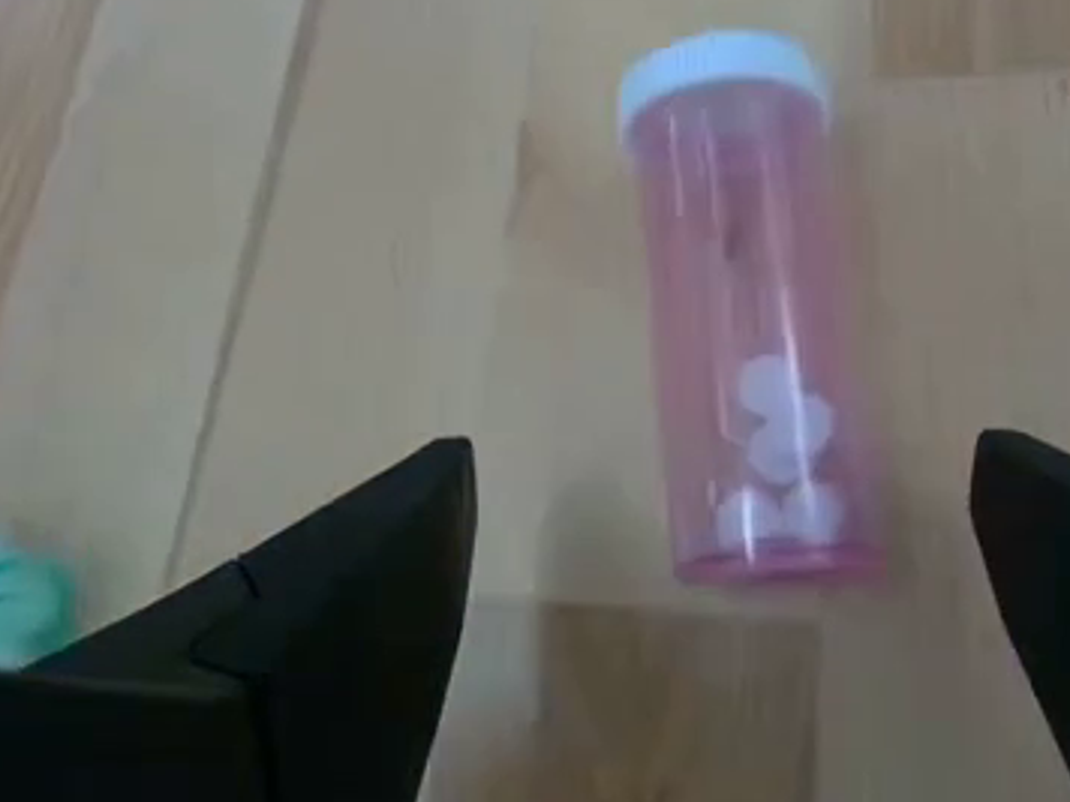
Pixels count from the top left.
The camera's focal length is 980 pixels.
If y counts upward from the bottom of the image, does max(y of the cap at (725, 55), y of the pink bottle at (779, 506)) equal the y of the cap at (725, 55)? yes
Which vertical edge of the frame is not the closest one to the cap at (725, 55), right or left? left
